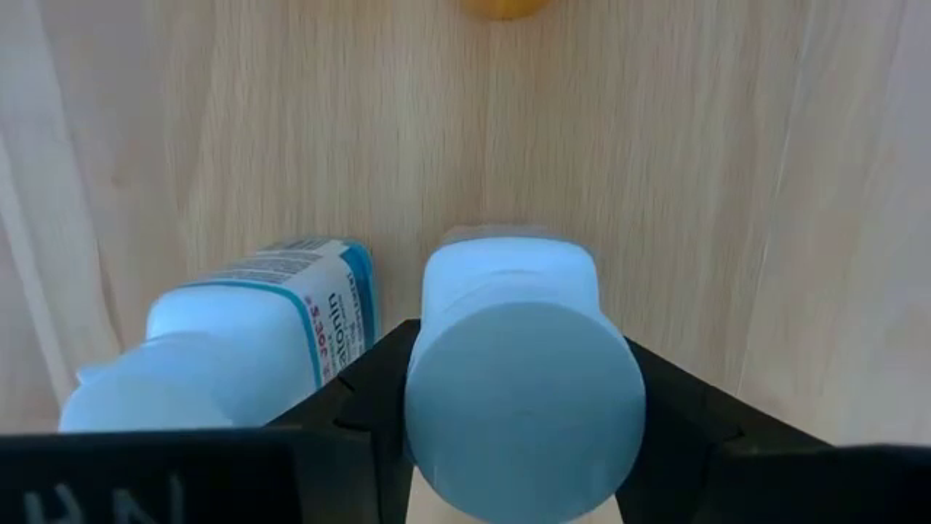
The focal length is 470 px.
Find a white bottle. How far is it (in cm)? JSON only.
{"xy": [259, 328], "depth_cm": 9.9}
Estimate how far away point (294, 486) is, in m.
0.037
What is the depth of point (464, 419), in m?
0.071
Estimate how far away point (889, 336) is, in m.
0.195
